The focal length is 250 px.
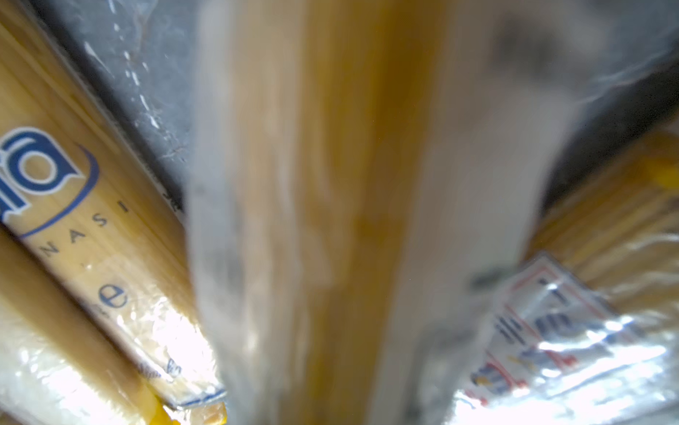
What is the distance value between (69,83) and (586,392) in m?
0.169

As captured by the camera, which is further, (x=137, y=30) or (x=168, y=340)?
(x=168, y=340)

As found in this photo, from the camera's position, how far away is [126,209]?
0.079m

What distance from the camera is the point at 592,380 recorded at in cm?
6.7

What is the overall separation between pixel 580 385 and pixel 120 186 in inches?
5.76

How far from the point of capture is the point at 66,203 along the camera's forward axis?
71 mm

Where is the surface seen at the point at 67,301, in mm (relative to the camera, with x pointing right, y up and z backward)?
(-99, -30, -84)

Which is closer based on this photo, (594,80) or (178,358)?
(594,80)

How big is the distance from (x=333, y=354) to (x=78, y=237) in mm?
88

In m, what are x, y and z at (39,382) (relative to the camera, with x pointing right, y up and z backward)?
(-0.106, -0.057, -0.081)

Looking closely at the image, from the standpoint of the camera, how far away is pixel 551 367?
0.231 ft

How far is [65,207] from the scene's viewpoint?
72 millimetres

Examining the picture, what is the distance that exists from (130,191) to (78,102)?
0.029 meters

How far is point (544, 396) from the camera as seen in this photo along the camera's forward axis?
2.88 inches

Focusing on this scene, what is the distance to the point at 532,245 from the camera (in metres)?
0.075

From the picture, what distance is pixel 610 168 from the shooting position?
66 mm

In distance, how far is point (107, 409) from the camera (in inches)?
3.65

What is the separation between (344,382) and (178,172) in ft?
0.297

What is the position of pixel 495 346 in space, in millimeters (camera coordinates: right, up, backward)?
(48, -39, -79)

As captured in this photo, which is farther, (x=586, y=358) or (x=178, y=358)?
(x=178, y=358)
